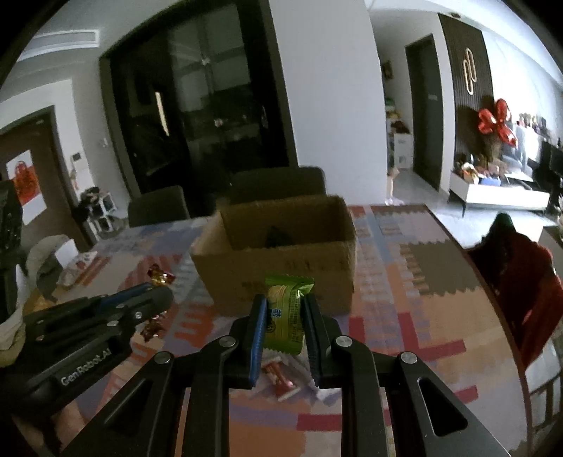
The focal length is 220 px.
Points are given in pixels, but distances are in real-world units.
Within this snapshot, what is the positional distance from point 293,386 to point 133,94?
7.355 ft

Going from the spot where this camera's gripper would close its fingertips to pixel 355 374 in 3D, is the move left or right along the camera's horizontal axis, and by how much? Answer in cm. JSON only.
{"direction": "right", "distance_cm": 2.2}

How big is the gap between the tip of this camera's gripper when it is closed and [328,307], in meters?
0.224

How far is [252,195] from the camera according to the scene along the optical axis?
0.787m

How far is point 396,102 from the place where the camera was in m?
2.815

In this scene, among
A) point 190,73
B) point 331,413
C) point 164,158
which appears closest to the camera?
point 331,413

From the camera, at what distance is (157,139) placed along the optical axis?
1483 millimetres

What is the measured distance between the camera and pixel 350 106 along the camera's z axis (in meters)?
1.096

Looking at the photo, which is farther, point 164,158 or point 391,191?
point 391,191

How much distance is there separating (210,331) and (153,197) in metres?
0.792

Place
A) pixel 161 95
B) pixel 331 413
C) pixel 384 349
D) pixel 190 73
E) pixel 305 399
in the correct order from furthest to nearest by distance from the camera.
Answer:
1. pixel 161 95
2. pixel 190 73
3. pixel 384 349
4. pixel 305 399
5. pixel 331 413

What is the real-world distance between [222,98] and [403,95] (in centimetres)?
305.4

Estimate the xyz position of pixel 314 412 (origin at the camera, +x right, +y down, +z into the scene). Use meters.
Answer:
(0.039, 0.222, 0.216)

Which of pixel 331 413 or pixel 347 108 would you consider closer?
pixel 331 413

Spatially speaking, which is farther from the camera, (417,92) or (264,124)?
(417,92)

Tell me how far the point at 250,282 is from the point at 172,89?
1.692 metres

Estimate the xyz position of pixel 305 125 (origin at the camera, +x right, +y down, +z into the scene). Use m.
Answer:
(0.129, -0.725, 1.204)

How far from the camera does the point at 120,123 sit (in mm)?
1315

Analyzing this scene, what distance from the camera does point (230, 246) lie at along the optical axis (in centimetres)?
44.2

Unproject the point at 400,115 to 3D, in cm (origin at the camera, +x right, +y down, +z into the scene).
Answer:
(198.2, -217.1, 287.5)

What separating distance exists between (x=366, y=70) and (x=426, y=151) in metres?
2.250

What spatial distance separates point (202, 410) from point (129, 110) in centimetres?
225.6

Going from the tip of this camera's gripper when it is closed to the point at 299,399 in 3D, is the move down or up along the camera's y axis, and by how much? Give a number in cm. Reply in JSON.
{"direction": "down", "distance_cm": 17.5}

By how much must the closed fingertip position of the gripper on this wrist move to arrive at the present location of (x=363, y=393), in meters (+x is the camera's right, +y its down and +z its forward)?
(0.022, 0.009, -0.079)

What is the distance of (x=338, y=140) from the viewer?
4.057ft

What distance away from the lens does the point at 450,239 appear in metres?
0.441

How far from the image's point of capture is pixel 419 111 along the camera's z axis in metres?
2.376
